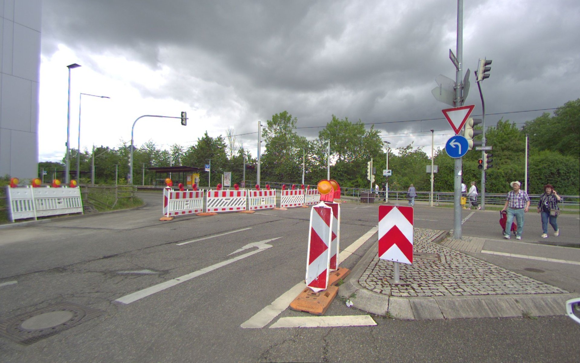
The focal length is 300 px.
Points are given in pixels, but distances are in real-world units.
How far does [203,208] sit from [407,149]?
35976mm

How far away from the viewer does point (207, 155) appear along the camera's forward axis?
5514 centimetres

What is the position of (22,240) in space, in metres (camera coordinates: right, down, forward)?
(-6.04, 1.23, 6.65)

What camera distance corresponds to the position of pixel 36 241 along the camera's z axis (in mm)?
6536

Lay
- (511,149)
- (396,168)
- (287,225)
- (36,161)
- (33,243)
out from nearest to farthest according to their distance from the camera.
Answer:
(33,243)
(287,225)
(36,161)
(396,168)
(511,149)

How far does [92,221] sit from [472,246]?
430 inches

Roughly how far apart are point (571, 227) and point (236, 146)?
51242 mm

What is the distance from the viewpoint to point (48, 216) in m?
9.93

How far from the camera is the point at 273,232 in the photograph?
28.0 ft

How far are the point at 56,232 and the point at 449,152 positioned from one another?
10.7 metres

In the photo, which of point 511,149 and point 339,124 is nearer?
point 339,124

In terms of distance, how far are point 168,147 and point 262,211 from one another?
6395 centimetres

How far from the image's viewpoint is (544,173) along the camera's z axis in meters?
31.2

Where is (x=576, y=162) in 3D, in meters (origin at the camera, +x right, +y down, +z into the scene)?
(29.45, -2.10, 30.77)

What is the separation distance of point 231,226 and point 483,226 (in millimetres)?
8555

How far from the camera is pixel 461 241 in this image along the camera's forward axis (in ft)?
24.8

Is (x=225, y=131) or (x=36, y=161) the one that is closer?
(x=36, y=161)

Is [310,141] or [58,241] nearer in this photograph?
[58,241]

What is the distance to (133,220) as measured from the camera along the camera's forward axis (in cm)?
1001

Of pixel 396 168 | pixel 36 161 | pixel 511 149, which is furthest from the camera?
pixel 511 149

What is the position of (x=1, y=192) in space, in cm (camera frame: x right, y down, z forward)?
(-888, 25, 910)

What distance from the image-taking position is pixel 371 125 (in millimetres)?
46327

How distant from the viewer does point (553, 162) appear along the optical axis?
101 feet
